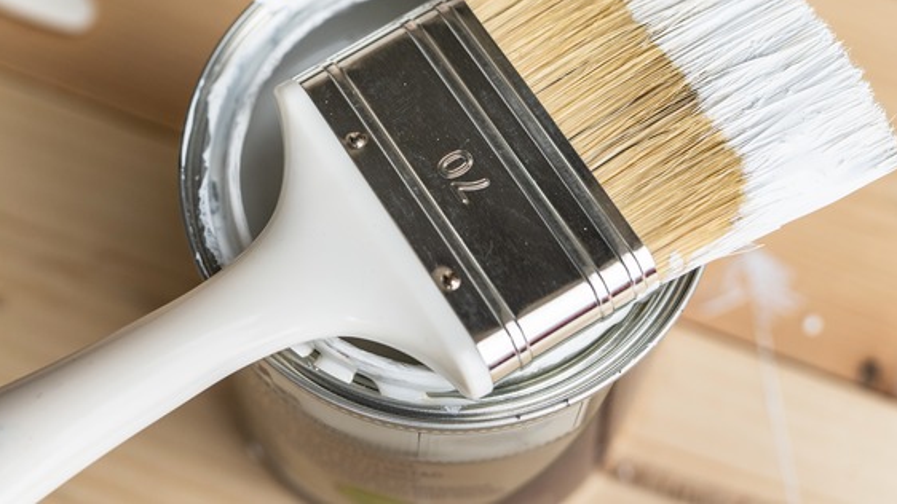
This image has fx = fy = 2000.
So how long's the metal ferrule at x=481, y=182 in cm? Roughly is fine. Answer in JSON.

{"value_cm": 7}

